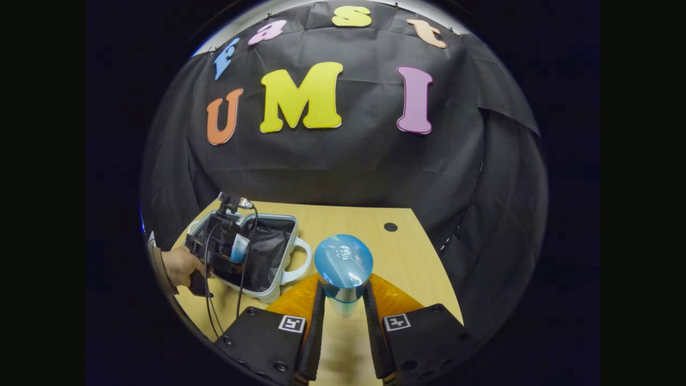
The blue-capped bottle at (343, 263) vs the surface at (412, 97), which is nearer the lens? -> blue-capped bottle at (343, 263)
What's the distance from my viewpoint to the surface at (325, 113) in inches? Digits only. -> 24.2
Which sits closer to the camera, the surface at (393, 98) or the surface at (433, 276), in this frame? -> surface at (433, 276)
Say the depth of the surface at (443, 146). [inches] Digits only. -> 26.9
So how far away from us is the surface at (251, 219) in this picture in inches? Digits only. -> 24.8
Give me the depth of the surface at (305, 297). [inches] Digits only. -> 3.9
